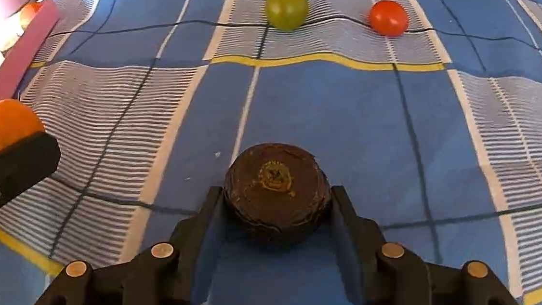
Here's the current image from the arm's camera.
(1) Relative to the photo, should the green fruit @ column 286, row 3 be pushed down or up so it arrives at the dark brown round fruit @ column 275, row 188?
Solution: Down.
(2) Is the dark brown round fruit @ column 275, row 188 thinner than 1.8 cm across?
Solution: No.
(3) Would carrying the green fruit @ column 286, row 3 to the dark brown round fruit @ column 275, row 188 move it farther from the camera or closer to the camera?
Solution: Closer.
